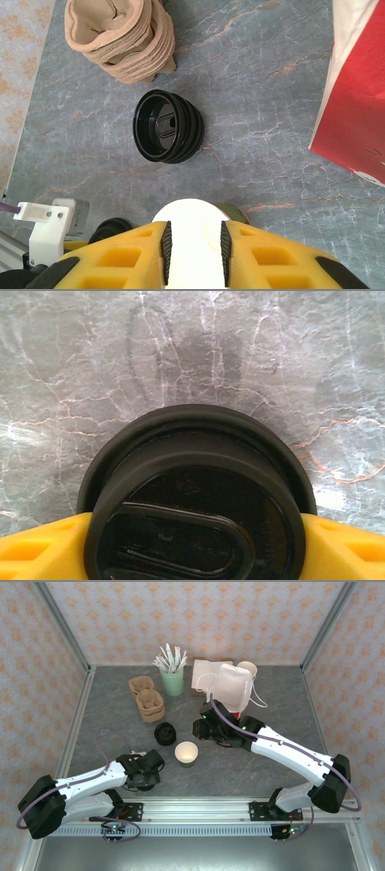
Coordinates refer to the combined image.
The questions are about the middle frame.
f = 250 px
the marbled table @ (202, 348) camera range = 8.4cm
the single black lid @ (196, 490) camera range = 7.3cm
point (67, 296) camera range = 8.0cm
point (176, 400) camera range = 8.8cm
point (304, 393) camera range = 8.7cm
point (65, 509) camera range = 9.9cm
